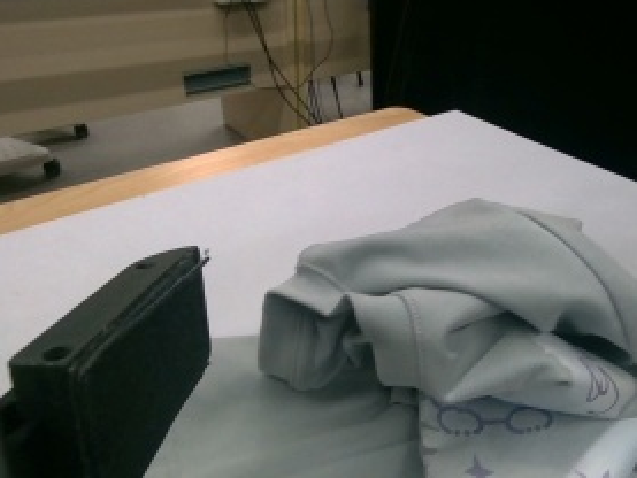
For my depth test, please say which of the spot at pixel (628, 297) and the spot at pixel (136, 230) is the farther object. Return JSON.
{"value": "spot at pixel (136, 230)"}

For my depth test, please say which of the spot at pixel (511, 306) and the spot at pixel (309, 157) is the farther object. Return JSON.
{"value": "spot at pixel (309, 157)"}

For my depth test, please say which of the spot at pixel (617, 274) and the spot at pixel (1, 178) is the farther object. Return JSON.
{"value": "spot at pixel (1, 178)"}

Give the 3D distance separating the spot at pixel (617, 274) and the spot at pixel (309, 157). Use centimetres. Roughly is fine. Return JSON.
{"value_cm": 37}

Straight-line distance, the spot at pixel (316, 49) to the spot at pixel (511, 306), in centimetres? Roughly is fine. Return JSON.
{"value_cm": 156}

